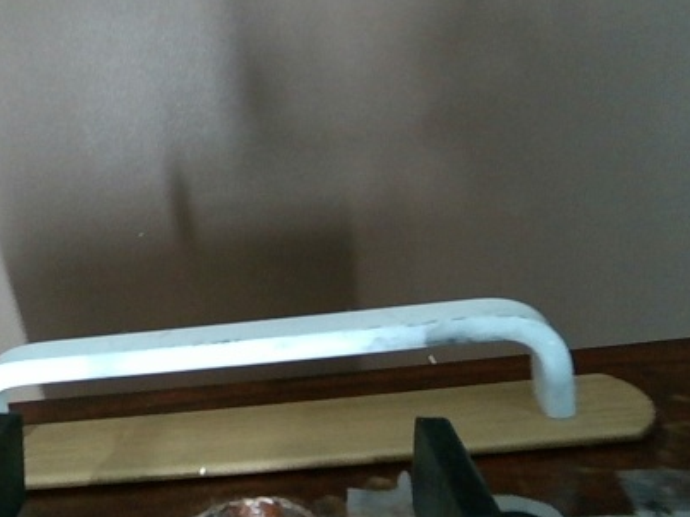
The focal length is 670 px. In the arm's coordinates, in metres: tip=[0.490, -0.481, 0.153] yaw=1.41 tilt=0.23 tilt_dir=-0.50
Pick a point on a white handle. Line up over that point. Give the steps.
White handle: at (276, 348)
Where the gripper would land: (266, 211)
Offset right in the picture ≈ 0.014 m
Offset up in the picture ≈ 0.014 m, ignoring height (the point only appears below the landing spot because of the viewpoint)
Picture right, in the arm's axes = (cos(yaw), sin(yaw)) = (cos(1.41), sin(1.41)) = (0.160, 0.987)
Picture up, in the arm's axes = (-sin(yaw), cos(yaw)) = (-0.987, 0.160)
Move = offset right × picture right + offset up × picture up = 0.014 × (0.160, 0.987) + 0.014 × (-0.987, 0.160) = (-0.012, 0.016) m
Target = tip + move = (0.490, -0.481) + (-0.012, 0.016) = (0.478, -0.465) m
Distance to move = √((-0.012)² + 0.016²) = 0.02000 m
Already lined up (within 0.02 m)? 0.02000 ≥ 0.02, so no
